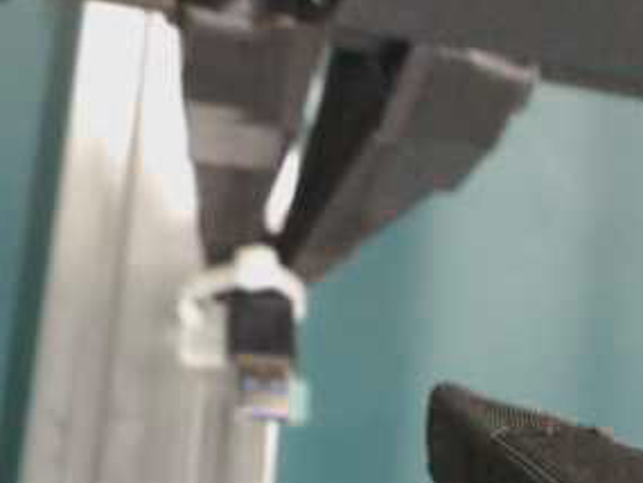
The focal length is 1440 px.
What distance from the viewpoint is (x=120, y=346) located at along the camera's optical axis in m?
0.358

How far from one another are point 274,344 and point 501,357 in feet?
0.338

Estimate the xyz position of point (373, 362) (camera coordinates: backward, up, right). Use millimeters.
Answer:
(-382, -32, 14)

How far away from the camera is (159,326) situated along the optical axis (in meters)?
0.362

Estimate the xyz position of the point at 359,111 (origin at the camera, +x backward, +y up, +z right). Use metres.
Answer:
(-0.262, 0.023, 0.007)

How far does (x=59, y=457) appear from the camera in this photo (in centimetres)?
34.3

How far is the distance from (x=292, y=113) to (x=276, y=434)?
0.415ft

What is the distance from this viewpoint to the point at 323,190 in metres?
0.282

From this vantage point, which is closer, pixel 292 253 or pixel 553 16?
pixel 553 16

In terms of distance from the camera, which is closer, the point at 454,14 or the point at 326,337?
the point at 454,14

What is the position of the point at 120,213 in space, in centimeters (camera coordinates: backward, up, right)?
(-37.3, 0.7, -5.2)

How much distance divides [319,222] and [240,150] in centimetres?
2.9

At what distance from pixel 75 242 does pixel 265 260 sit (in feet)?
0.267

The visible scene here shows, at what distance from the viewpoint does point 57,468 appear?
34.2 cm

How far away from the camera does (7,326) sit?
0.374 metres

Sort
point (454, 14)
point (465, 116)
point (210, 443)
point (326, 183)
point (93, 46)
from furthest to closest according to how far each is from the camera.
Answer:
point (93, 46)
point (210, 443)
point (326, 183)
point (465, 116)
point (454, 14)

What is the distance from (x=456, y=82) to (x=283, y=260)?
78mm

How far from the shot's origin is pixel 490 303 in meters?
0.394

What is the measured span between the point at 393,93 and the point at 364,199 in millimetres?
35

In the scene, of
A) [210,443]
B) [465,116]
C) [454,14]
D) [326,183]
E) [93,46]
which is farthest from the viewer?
[93,46]

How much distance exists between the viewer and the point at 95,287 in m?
0.363

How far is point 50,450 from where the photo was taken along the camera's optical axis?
1.125 feet

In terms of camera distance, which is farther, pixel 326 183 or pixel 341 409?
pixel 341 409
